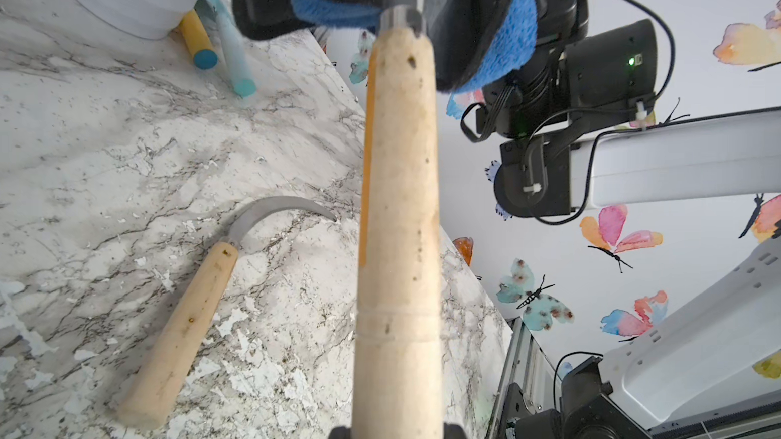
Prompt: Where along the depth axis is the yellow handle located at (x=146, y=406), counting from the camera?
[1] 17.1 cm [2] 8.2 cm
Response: [1] 17.1 cm

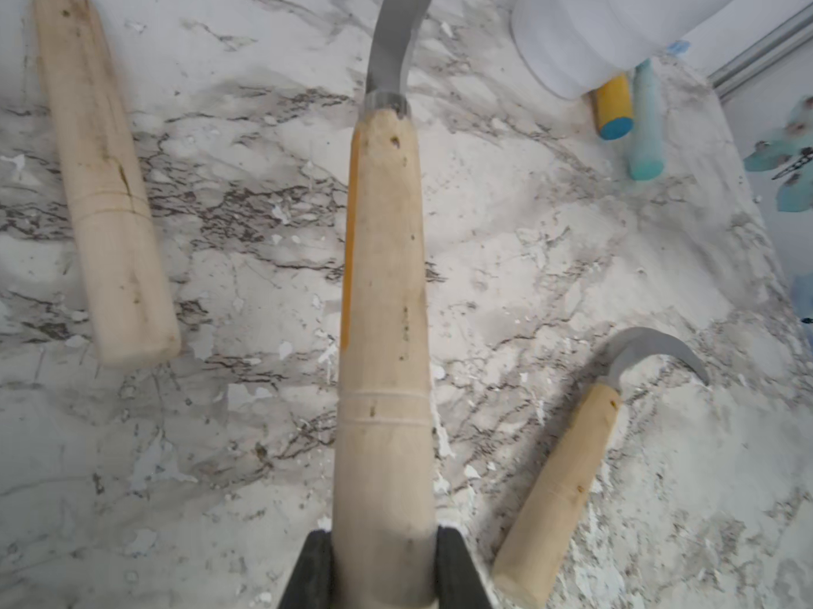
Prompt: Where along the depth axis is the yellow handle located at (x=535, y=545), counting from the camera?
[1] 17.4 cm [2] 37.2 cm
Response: [1] 17.4 cm

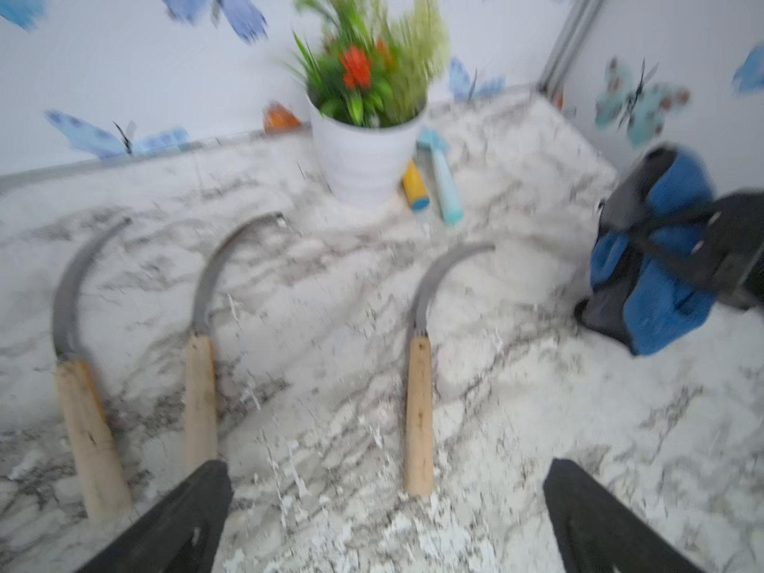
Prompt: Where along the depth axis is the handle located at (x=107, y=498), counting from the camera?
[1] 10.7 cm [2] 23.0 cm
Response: [2] 23.0 cm

